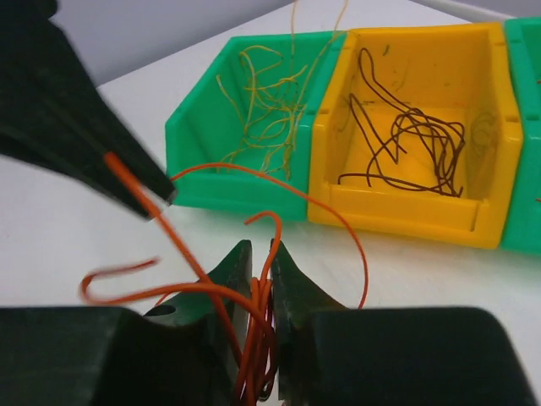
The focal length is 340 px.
Would the adjoining yellow bin make it through a 190 mm-wide passage? Reply YES or NO.
YES
Depth estimate for the adjoining yellow bin, please.
289 mm
